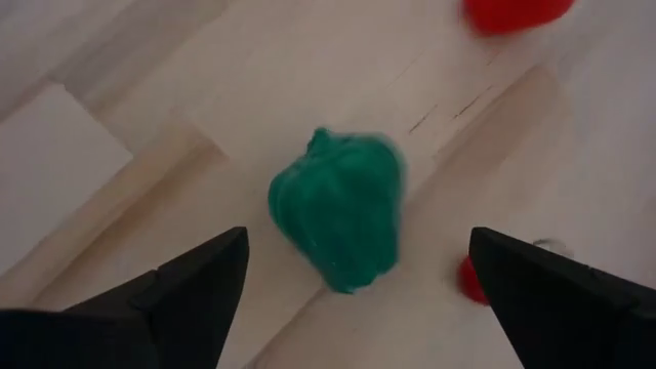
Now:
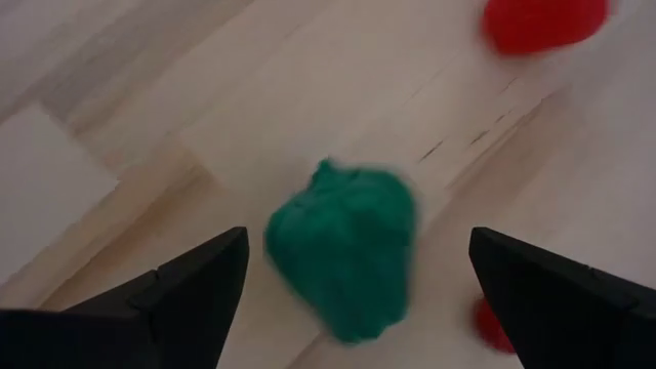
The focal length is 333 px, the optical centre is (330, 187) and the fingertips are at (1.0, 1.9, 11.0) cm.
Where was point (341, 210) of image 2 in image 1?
[335, 171]
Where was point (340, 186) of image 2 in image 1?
[334, 149]
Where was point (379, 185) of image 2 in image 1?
[370, 148]
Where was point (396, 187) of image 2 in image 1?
[385, 150]
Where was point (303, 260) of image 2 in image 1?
[303, 215]
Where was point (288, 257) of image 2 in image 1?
[289, 216]
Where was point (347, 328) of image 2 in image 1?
[343, 280]
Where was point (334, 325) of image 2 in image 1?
[332, 278]
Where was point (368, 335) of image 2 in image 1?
[361, 283]
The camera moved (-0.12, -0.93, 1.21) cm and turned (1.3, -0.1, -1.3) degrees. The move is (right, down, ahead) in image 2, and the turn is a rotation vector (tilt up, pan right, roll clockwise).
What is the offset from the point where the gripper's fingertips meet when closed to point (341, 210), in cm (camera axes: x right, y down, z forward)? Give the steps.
Same point in image 1: (335, 171)
Lens distortion: small
Corrected for the turn = (335, 171) rotated by (-1.3, 0.1, 1.3) degrees = (336, 179)
Disparity in y = 179 - 210 = -31 px
Pixels from centre = 179 - 187 = -8 px
Depth = (focal length * move down - pixels from centre * move ahead) / disparity = (333 * (-0.93) - (-8) * 1.21) / (-31) = (-309.69 - (-9.68)) / (-31) = -300.01 / (-31) = 9.7 cm
Right of the camera = (x - centre x) * depth / focal length = (341 - 330) * 9.7 / 333 = 0.3 cm
Down from the camera = (y - centre y) * depth / focal length = (210 - 187) * 9.7 / 333 = 0.7 cm
From the fingertips = (right, down, depth) - fingertips = (0.3, 0.7, 9.7) - (1.0, 1.9, 11.0) = (-0.7, -1.2, -1.3) cm
Would closing now pinch that exact spot? maybe
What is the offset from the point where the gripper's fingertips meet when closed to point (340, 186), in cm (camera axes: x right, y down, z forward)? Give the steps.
Same point in image 1: (334, 149)
Lens distortion: small
Corrected for the turn = (334, 149) rotated by (-1.3, 0.1, 1.3) degrees = (335, 157)
Disparity in y = 157 - 186 = -29 px
Pixels from centre = 157 - 187 = -30 px
Depth = (focal length * move down - pixels from centre * move ahead) / disparity = (333 * (-0.93) - (-30) * 1.21) / (-29) = (-309.69 - (-36.3)) / (-29) = -273.39 / (-29) = 9.4 cm
Right of the camera = (x - centre x) * depth / focal length = (340 - 330) * 9.4 / 333 = 0.3 cm
Down from the camera = (y - centre y) * depth / focal length = (186 - 187) * 9.4 / 333 = 0.0 cm
From the fingertips = (right, down, depth) - fingertips = (0.3, 0.0, 9.4) - (1.0, 1.9, 11.0) = (-0.7, -1.9, -1.6) cm
Would closing now pinch that exact spot? no
